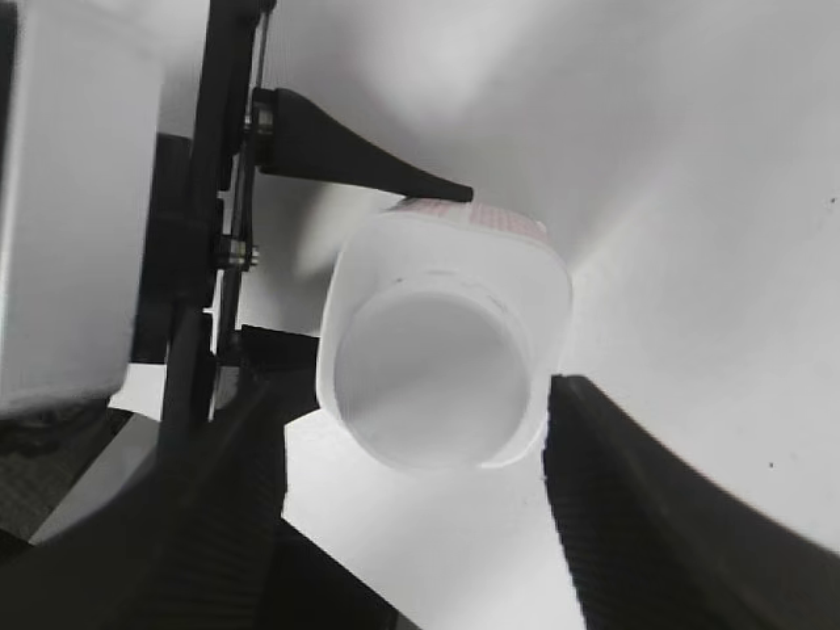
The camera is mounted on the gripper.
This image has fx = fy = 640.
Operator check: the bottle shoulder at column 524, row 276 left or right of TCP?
Right.
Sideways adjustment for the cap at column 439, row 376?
Right by 0.4 centimetres.
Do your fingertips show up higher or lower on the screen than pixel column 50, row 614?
Higher.
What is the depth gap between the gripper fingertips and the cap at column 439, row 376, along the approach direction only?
0.6 centimetres.
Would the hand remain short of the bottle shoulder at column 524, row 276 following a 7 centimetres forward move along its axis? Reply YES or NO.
NO.
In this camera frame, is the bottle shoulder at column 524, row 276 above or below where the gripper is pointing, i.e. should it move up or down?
Up.
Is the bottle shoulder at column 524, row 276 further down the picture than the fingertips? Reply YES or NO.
NO.
